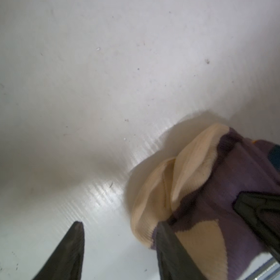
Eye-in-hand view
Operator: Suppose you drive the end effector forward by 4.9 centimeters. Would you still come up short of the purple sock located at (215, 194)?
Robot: No.
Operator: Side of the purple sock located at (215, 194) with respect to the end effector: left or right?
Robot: Right.
